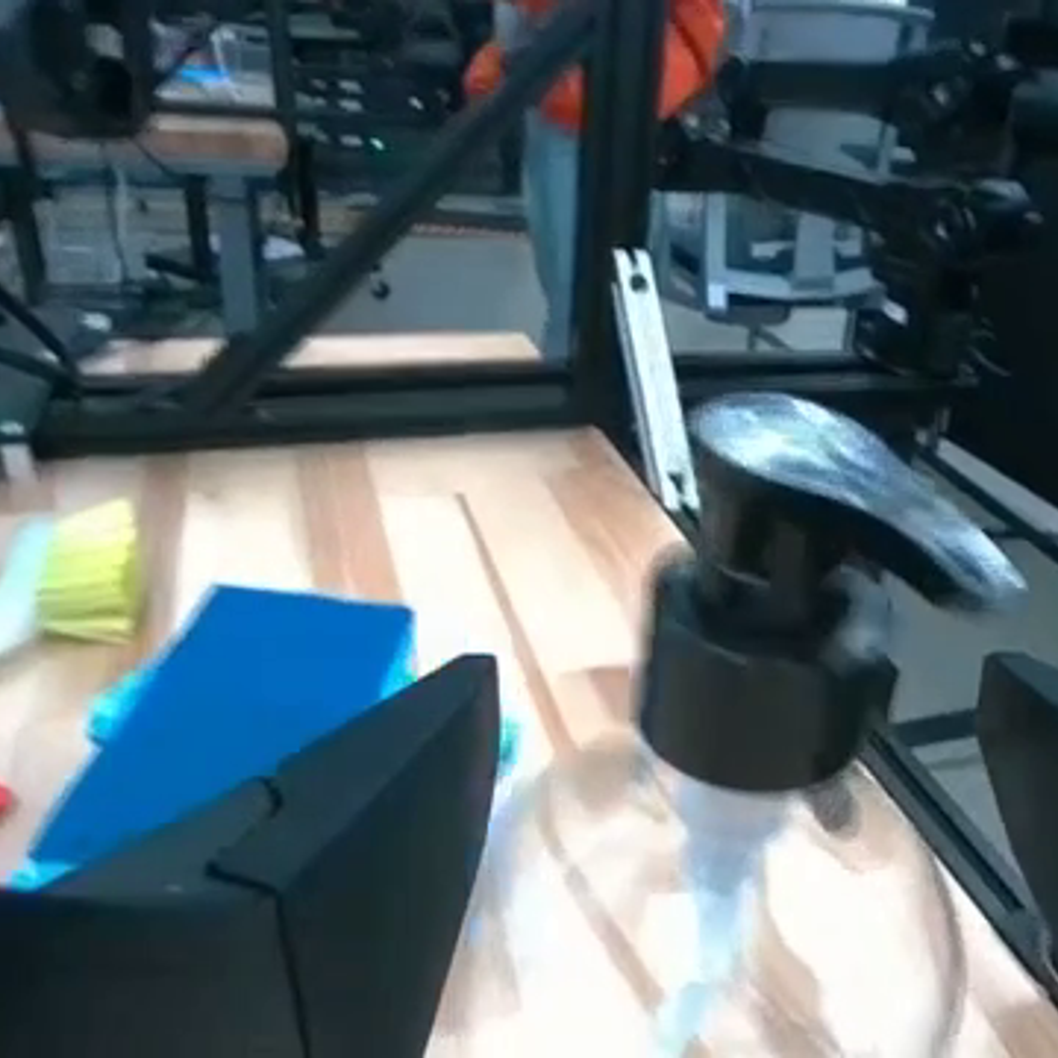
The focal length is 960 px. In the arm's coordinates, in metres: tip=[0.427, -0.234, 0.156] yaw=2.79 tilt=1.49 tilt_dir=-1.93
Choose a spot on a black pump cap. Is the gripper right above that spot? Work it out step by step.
Black pump cap: pixel (780, 624)
Going straight down, the gripper lands at: (746, 703)
Offset right in the picture: about 0.002 m
Offset up in the picture: about 0.000 m
Picture right, in the arm's axes = (cos(yaw), sin(yaw)) = (cos(2.79), sin(2.79)) = (-0.939, 0.344)
Picture up, in the arm's axes = (-sin(yaw), cos(yaw)) = (-0.344, -0.939)
Move = offset right * picture right + offset up * picture up = 0.002 * (-0.939, 0.344) + 0.000 * (-0.344, -0.939) = (-0.002, 0.001) m
Goal = tip + move = (0.427, -0.234) + (-0.002, 0.001) = (0.425, -0.233) m
Length of the move = sqrt((-0.002)^2 + 0.001^2) = 0.002 m
Lined up (within 0.02 m)? 0.002 < 0.02, so yes
